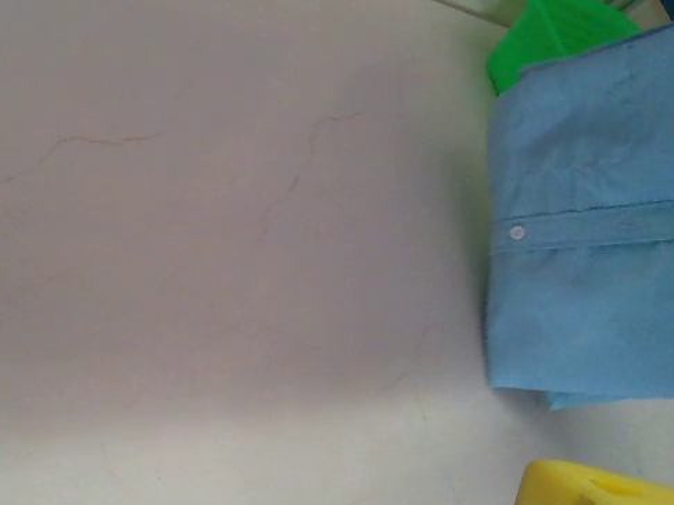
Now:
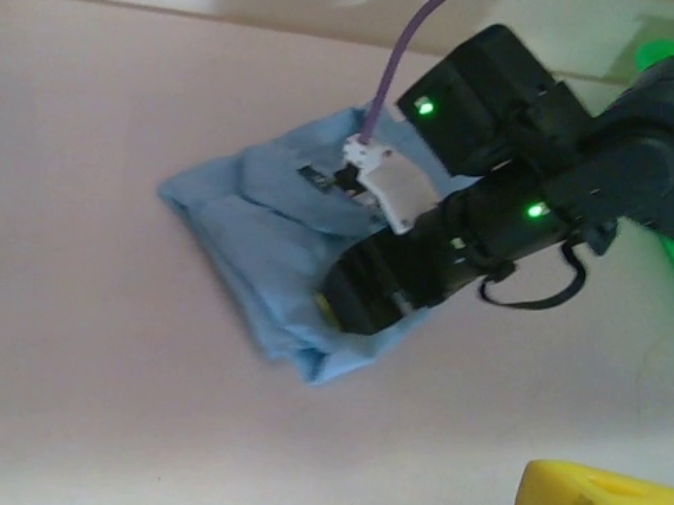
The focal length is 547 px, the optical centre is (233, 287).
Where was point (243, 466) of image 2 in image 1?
[85, 444]
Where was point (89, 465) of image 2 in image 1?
out of view
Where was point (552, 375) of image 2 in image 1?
[435, 324]
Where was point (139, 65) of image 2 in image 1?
out of view
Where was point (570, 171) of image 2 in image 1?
moved
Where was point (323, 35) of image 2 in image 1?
out of view
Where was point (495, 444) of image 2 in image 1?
[379, 401]
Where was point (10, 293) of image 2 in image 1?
out of view
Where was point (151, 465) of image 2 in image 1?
out of view
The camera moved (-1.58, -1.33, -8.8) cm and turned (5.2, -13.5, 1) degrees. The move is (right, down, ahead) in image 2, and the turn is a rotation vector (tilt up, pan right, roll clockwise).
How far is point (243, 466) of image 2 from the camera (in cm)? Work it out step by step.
In image 1: (85, 444)
Lens distortion: small
Corrected for the turn = (85, 444) rotated by (-5.2, 13.5, -1) degrees = (218, 494)
Shift in y = 494 - 466 = 28 px
Pixels from centre = 494 - 287 = 207 px
Depth = (focal length × move down - pixels from centre × move ahead) / shift = (547 × (-1.33) - 207 × (-8.8)) / 28 = (-727.51 - (-1821.6)) / 28 = 1094.09 / 28 = 39.1 cm
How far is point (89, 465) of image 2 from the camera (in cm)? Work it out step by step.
In image 1: out of view, so can't triangulate
Depth ≈ 36.3 cm
